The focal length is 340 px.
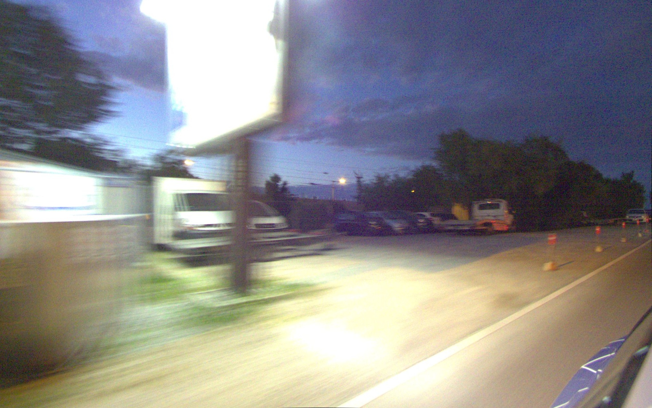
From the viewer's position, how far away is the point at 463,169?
26.2 meters

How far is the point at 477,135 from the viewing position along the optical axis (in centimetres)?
2561

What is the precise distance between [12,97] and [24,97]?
422 millimetres

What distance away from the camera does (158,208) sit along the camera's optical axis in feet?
38.2

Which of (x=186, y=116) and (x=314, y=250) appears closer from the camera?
(x=186, y=116)

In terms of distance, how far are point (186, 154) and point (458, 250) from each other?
371 inches

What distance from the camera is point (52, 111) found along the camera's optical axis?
11616 millimetres

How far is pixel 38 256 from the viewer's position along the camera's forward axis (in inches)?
130

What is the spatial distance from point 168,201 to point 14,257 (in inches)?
352

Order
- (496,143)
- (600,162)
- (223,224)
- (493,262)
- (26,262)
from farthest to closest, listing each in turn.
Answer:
(600,162) > (496,143) > (493,262) > (223,224) > (26,262)

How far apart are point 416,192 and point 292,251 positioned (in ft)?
57.0

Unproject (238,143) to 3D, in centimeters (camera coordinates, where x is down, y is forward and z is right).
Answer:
(-86, 536, -131)

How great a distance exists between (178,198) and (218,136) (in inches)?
282

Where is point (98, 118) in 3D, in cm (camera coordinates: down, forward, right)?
(-302, 1298, -859)

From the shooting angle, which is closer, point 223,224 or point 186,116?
point 223,224

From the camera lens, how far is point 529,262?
9177 millimetres

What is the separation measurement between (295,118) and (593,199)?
131 feet

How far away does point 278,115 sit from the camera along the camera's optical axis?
4.51 meters

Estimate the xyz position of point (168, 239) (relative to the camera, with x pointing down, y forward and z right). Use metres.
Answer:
(1.30, 11.58, -5.25)

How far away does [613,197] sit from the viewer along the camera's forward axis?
132 feet

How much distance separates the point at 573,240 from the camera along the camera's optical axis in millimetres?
15580

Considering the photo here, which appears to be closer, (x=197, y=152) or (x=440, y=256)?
(x=197, y=152)

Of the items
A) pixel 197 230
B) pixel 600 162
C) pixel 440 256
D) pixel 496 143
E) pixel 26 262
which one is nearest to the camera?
pixel 26 262
